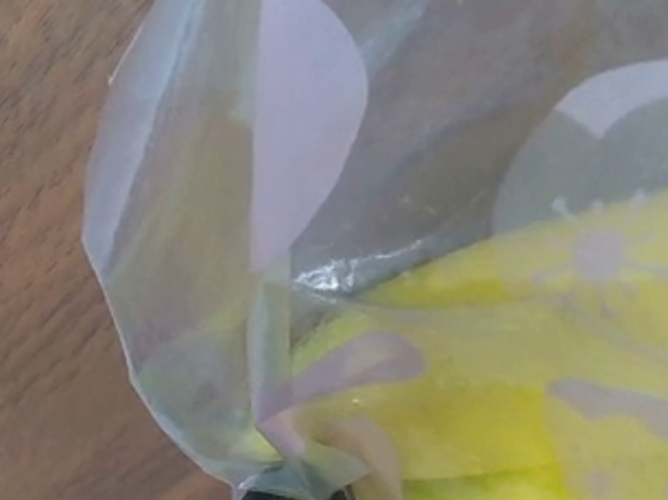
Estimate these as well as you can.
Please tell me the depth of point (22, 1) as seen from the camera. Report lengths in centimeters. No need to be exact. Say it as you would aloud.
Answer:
Fourteen centimetres.
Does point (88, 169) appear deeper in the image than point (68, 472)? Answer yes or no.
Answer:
No.
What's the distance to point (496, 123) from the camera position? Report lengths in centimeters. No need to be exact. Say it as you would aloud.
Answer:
Thirteen centimetres.
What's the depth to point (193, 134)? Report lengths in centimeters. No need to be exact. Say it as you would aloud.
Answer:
Fourteen centimetres.
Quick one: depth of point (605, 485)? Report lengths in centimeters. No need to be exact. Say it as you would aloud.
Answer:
Fourteen centimetres.
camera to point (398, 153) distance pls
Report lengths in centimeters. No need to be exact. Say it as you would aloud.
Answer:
Fourteen centimetres.
